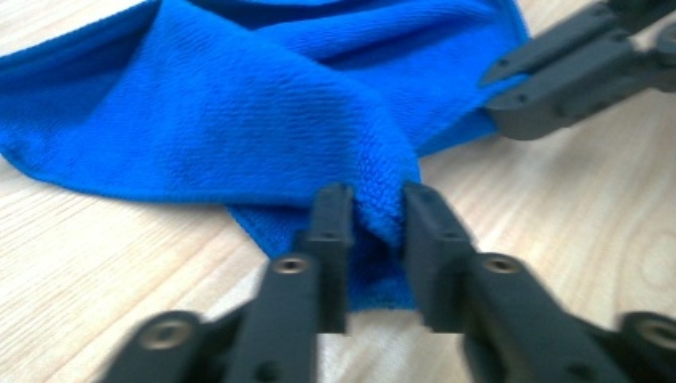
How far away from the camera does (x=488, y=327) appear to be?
0.197ft

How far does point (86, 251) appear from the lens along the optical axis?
0.139m

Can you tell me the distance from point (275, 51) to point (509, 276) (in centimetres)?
9.0

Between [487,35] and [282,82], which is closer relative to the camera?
[282,82]

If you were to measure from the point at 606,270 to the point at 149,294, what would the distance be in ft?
0.545

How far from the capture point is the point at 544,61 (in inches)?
4.02

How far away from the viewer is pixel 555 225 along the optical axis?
0.433 feet

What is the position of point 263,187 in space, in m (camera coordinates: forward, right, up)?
(0.113, -0.024, 0.001)

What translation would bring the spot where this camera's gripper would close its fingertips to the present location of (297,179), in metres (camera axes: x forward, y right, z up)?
(-0.006, -0.022, 0.011)

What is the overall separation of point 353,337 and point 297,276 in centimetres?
6.0

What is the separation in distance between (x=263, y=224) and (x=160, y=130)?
0.229 ft

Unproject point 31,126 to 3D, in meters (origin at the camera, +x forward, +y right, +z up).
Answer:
(0.164, -0.147, 0.031)

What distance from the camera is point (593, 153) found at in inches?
5.83

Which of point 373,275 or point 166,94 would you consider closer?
point 373,275

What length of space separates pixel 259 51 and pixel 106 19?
107 millimetres

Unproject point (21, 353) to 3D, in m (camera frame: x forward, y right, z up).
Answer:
(0.120, -0.110, -0.056)

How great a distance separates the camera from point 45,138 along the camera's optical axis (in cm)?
16.4

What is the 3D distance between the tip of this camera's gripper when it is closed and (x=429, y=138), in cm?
4.7

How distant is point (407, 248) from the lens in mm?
89

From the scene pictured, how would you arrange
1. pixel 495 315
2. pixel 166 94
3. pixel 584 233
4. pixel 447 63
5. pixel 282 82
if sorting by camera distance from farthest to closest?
pixel 447 63
pixel 166 94
pixel 584 233
pixel 282 82
pixel 495 315

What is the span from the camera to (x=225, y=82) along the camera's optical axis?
4.44 inches

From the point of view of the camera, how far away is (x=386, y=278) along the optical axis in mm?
100

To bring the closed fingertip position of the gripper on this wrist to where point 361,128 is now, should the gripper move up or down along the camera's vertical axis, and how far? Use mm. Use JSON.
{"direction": "up", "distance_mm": 25}

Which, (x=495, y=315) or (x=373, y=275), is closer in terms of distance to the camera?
(x=495, y=315)

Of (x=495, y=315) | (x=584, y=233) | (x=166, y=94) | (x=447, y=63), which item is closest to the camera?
(x=495, y=315)

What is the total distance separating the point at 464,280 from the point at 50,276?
153 millimetres

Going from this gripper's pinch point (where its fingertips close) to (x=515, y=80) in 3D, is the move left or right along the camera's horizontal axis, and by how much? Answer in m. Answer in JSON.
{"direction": "right", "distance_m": 0.042}
